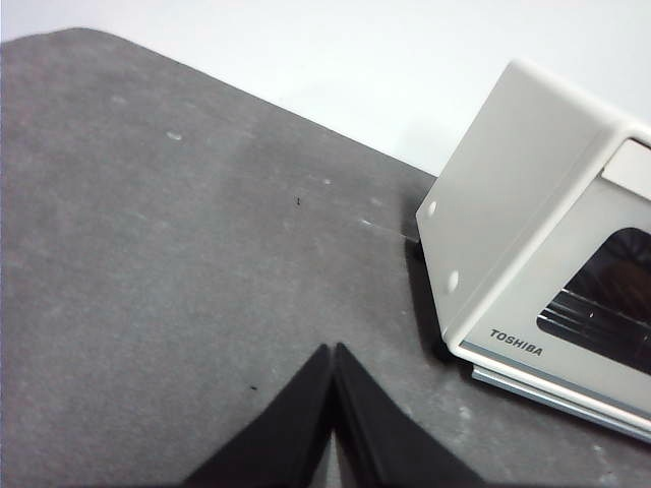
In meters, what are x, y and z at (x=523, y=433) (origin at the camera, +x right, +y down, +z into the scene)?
(0.138, 0.137, 0.337)

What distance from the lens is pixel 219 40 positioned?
2.227 ft

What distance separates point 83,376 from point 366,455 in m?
0.21

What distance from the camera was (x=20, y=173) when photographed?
13.34 inches

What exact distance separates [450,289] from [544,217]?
4.03 inches

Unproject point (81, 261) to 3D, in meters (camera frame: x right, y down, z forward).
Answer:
(-0.159, 0.011, 0.293)

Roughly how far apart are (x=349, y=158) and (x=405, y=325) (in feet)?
1.14

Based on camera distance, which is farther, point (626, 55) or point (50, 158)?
point (626, 55)

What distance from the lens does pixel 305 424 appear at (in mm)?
83

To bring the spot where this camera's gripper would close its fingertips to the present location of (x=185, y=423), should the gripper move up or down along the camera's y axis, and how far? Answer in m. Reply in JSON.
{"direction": "down", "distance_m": 0.061}

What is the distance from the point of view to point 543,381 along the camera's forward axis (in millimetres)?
340

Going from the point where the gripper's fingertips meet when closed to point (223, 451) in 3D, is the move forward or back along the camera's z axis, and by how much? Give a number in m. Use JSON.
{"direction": "back", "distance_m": 0.047}

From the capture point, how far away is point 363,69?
0.69m

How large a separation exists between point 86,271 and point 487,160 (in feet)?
1.01

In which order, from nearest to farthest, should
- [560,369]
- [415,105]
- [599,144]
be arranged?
[599,144], [560,369], [415,105]

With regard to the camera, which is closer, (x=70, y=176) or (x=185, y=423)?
(x=185, y=423)

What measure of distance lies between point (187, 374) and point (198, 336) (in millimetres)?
30

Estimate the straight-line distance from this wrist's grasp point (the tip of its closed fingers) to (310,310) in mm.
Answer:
228

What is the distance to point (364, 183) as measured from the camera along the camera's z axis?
611 millimetres

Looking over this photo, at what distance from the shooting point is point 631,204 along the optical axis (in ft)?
0.86

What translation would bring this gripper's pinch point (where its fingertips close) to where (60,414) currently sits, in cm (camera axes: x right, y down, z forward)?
(-12.5, 4.8, 8.9)

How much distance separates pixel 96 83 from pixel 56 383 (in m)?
0.41

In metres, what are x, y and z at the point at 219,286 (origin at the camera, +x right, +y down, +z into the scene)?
(-0.081, 0.030, 0.328)

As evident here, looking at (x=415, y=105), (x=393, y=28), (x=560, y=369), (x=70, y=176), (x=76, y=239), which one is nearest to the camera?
(x=76, y=239)

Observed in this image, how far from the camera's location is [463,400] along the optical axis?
0.34 meters

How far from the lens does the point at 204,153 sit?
489mm

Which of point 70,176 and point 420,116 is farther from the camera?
point 420,116
